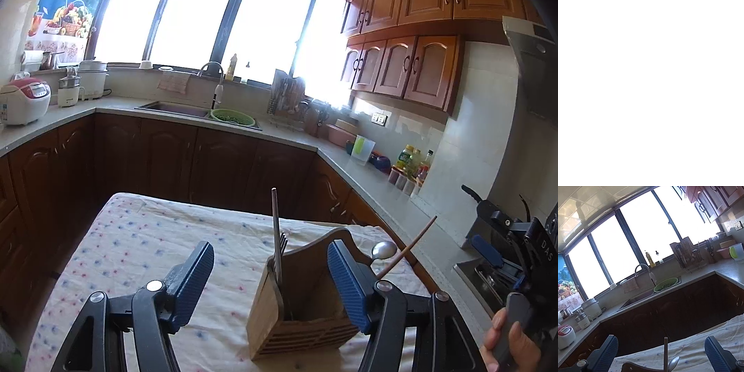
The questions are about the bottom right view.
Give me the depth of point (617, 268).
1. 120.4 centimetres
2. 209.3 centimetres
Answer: 2
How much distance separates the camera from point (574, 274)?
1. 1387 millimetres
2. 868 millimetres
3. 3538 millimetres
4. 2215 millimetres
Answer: 4
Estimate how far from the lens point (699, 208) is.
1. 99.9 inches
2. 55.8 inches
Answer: 2
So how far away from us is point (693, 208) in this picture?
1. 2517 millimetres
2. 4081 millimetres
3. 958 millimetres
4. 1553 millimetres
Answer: 4
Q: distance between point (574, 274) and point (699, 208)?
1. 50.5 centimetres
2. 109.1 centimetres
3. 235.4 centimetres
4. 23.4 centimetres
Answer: 3
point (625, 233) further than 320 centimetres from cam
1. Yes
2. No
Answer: 2
